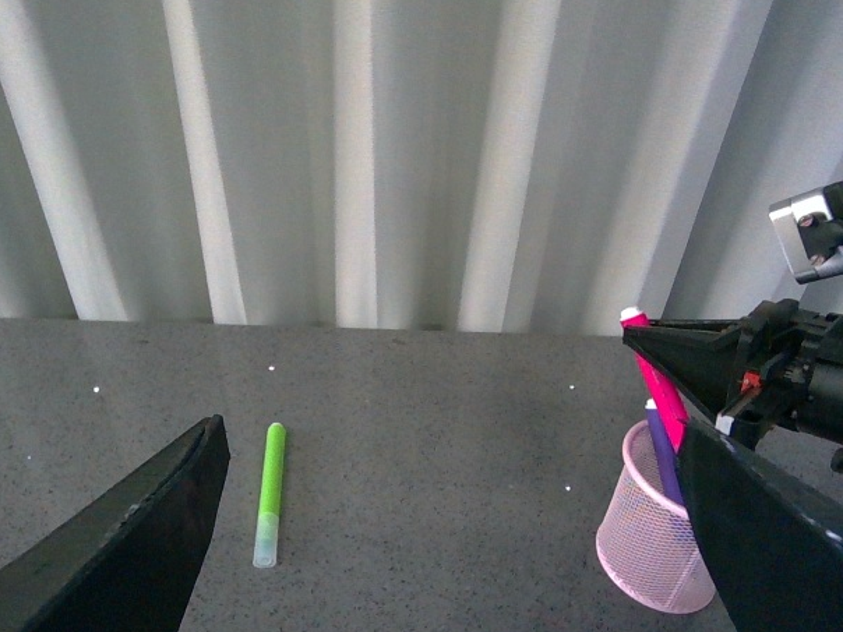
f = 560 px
What would it take, sideways and vertically, for the arm to point at the purple pen located at (665, 451) in inches? Round it. Number only. Count right and up as positive.
Answer:
(7, -8)
Tell me which way, left or right, the TCP should go for the pink pen located at (662, 388).
Answer:
right
How far forward along the approach axis does the pink pen located at (662, 388) sit relative to the gripper's fingertips in inches? Round it. Number only.
Answer:
7
how much further does the gripper need to advance to be level with the purple pen located at (665, 451)
I need it in inches. Round it. Number only.
Answer:
8
